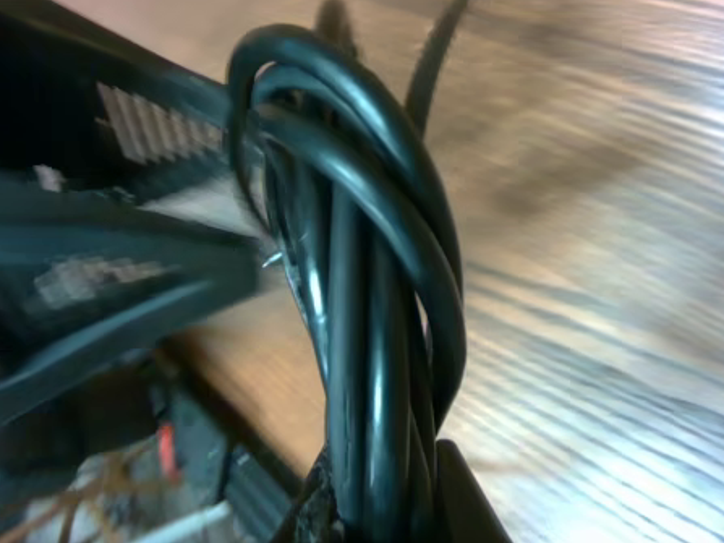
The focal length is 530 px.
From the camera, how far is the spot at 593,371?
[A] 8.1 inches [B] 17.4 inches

A

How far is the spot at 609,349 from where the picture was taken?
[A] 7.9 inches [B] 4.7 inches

A

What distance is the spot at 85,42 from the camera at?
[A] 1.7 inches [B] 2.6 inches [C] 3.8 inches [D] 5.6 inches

D

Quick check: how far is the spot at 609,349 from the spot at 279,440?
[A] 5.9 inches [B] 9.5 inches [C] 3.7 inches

B

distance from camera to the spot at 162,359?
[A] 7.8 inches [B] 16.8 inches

B

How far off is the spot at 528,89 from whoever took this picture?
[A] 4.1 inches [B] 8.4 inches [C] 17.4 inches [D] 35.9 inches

B

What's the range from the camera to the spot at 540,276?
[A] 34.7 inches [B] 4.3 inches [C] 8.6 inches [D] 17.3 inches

C

